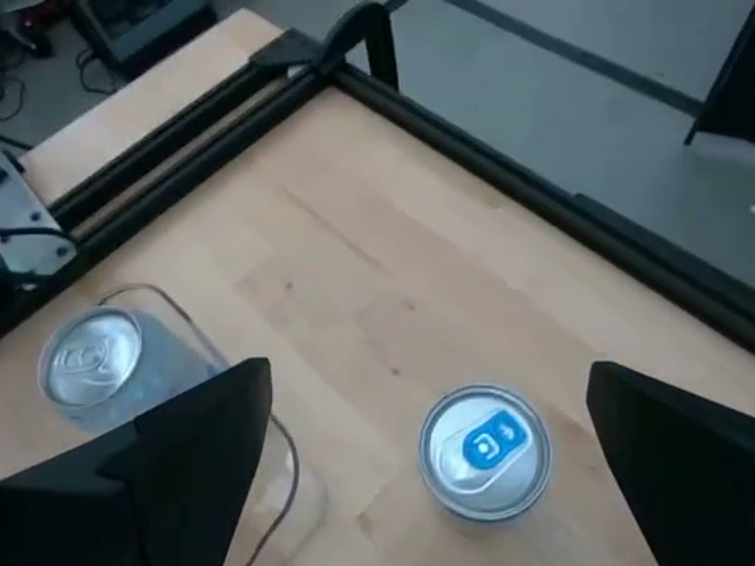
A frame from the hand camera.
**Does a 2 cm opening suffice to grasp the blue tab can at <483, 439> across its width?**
no

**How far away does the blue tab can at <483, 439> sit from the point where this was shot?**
7.8 in

